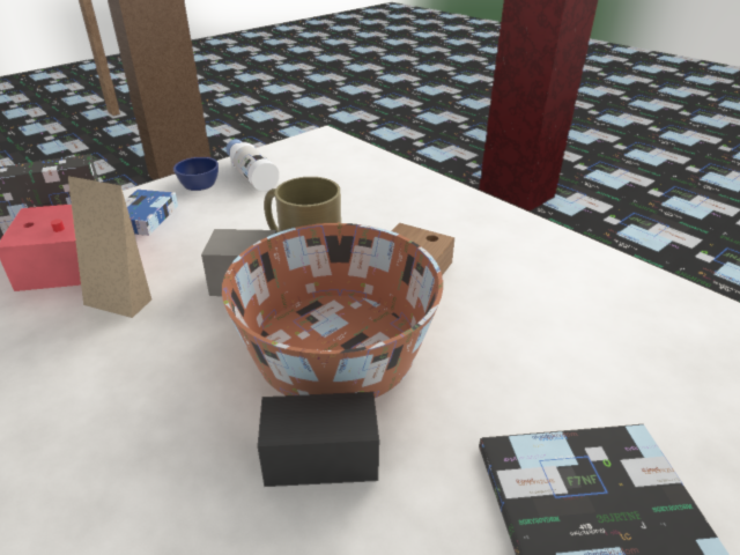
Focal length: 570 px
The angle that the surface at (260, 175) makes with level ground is 89°.
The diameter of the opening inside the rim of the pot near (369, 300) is 19.3 cm.
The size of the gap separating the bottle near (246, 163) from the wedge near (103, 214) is 26.4 cm.
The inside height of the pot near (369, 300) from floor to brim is 7.8 cm.
